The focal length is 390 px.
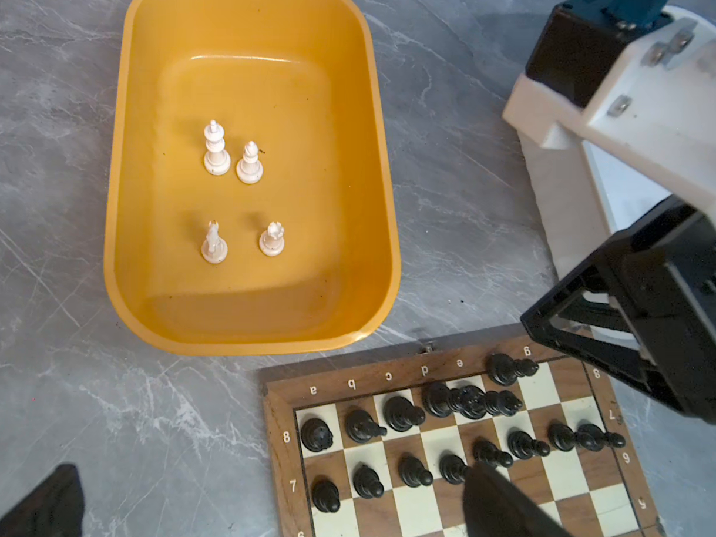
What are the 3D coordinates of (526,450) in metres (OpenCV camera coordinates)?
(0.101, 0.107, 0.279)

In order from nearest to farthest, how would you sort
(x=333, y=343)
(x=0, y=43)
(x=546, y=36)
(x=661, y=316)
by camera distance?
(x=661, y=316)
(x=546, y=36)
(x=333, y=343)
(x=0, y=43)

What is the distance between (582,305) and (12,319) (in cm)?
32.6

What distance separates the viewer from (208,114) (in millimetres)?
291

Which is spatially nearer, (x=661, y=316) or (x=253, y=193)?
(x=661, y=316)

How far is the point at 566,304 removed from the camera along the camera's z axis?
0.214 metres

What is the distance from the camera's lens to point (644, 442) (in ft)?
1.092

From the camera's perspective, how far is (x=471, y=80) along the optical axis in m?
0.383

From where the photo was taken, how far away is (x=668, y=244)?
0.472 ft

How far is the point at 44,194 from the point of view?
0.242m

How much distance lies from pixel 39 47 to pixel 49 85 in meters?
0.035

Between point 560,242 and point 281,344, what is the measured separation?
0.236 metres

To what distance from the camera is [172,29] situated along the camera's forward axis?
26.8 cm

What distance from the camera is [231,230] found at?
0.273m

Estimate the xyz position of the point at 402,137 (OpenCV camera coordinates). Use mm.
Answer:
(33, -103, 344)

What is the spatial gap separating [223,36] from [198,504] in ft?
1.021

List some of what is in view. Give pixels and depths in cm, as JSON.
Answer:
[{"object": "yellow tub", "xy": [116, 190], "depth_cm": 19.6}]

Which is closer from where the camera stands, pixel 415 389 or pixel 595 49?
pixel 595 49
